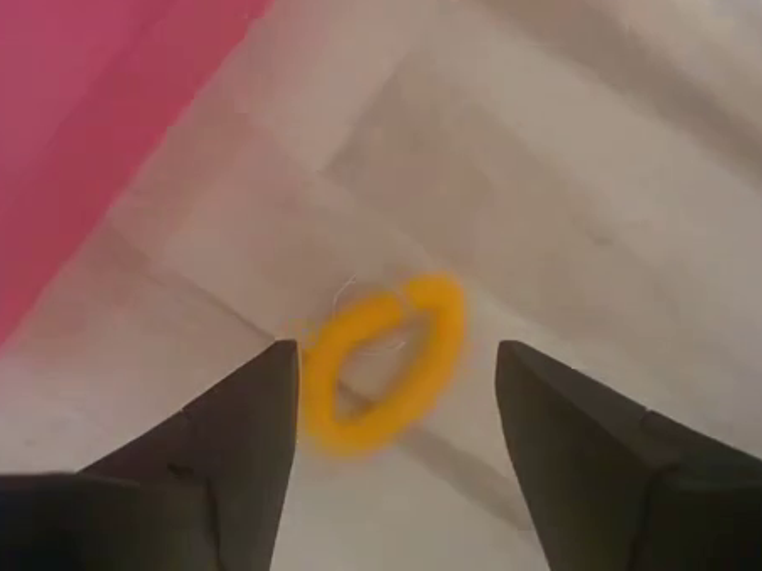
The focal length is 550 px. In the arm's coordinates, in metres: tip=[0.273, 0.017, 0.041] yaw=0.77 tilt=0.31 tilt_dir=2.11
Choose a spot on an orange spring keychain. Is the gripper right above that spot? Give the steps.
Orange spring keychain: pixel (432, 295)
Spot straight below the gripper: (371, 317)
Offset right in the image: about 0.020 m
Offset up in the image: about 0.007 m
Image right, in the arm's axes = (cos(yaw), sin(yaw)) = (cos(0.77), sin(0.77)) = (0.718, 0.696)
Image up, in the arm's axes = (-sin(yaw), cos(yaw)) = (-0.696, 0.718)
Move = offset right * image right + offset up * image up = 0.020 * (0.718, 0.696) + 0.007 * (-0.696, 0.718) = (0.009, 0.019) m
Target = tip + move = (0.273, 0.017) + (0.009, 0.019) = (0.282, 0.036) m
Distance to move = sqrt(0.009^2 + 0.019^2) = 0.021 m
Lined up (within 0.02 m)? 0.021 >= 0.02, so no
